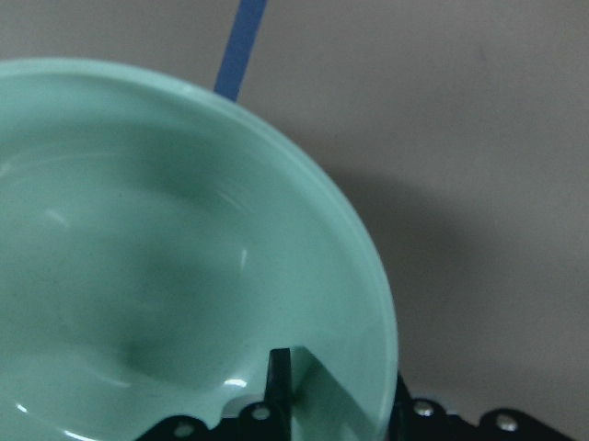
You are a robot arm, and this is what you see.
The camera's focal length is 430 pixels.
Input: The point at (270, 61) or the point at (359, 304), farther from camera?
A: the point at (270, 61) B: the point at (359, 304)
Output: A
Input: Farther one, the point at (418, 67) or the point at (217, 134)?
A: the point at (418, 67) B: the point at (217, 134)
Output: A
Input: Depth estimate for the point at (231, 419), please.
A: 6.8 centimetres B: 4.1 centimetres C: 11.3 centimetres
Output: C
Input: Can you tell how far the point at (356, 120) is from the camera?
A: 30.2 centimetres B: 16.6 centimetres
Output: B
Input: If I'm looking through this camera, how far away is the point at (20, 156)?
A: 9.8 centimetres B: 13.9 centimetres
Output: B
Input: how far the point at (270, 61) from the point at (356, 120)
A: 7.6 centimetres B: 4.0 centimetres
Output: B
